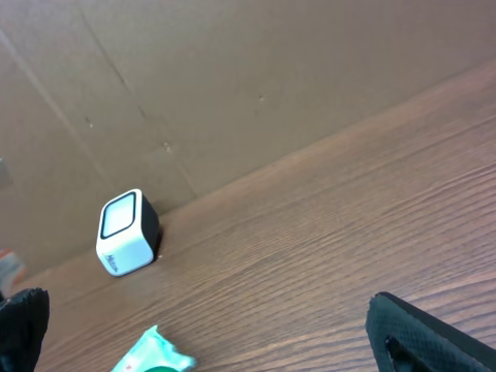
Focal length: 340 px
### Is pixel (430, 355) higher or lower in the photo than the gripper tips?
In the photo, pixel (430, 355) appears lower than the gripper tips.

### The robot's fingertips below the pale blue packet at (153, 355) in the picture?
No.

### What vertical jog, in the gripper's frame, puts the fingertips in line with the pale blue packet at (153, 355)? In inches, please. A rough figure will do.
It's 8 in down in the gripper's frame.

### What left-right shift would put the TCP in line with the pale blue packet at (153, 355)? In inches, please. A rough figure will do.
Maybe 2 in to the left.

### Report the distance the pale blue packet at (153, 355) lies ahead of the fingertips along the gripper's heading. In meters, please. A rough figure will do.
Roughly 0.15 m.

